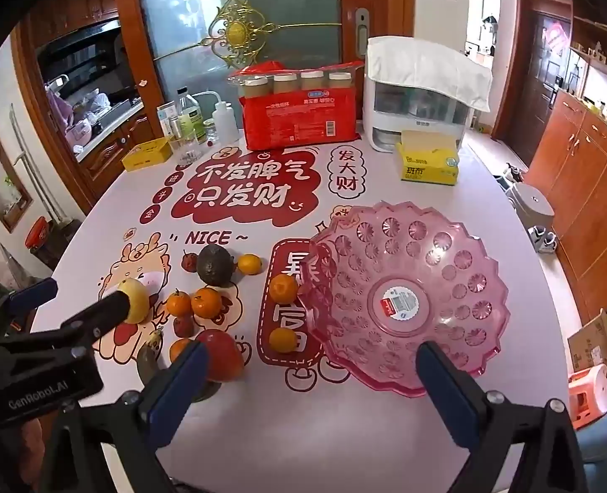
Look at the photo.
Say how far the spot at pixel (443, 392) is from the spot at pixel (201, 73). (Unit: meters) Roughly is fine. 0.92 m
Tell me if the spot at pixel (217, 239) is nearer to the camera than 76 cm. yes
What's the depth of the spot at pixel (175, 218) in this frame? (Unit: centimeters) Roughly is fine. 50 cm
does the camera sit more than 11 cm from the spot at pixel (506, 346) yes
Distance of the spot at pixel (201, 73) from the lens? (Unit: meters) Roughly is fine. 0.64 m
